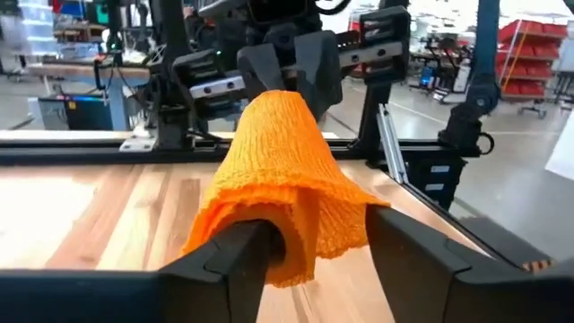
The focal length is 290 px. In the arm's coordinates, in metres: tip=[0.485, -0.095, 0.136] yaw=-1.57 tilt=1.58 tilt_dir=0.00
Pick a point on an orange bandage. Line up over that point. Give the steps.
Orange bandage: pixel (287, 175)
Spot straight below the gripper: (315, 214)
Gap right in the image ≈ -0.012 m
Gap up in the image ≈ -0.007 m (measured in the arm's xy plane; from this camera angle, the point appears above the landing spot)
Image right, in the arm's axes = (cos(yaw), sin(yaw)) = (cos(-1.57), sin(-1.57)) = (0.001, -1.000)
Image up, in the arm's axes = (-sin(yaw), cos(yaw)) = (1.000, 0.001)
Move = gap right × image right + gap up × image up = -0.012 × (0.001, -1.000) + (-0.007) × (1.000, 0.001) = (-0.007, 0.012) m
Target = tip + move = (0.485, -0.095) + (-0.007, 0.012) = (0.478, -0.083) m
Distance to move = √((-0.007)² + 0.012²) = 0.014 m
Already lined up (within 0.02 m)? 0.014 < 0.02, so yes
